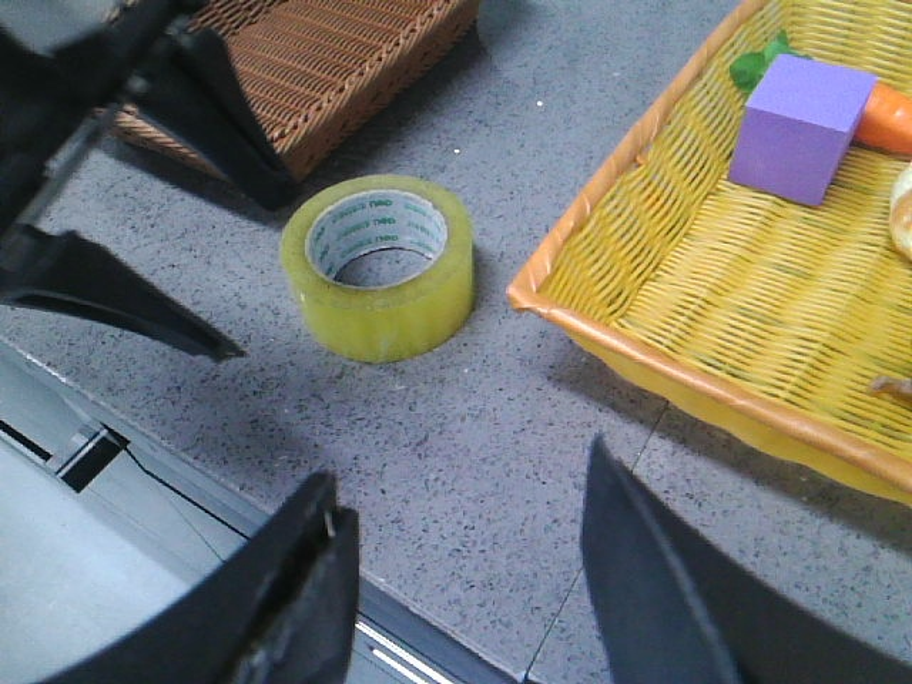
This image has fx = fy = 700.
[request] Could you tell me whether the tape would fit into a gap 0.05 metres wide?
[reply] no
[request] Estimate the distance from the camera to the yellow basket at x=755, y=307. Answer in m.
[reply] 0.398 metres
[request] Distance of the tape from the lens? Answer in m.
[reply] 0.436 metres
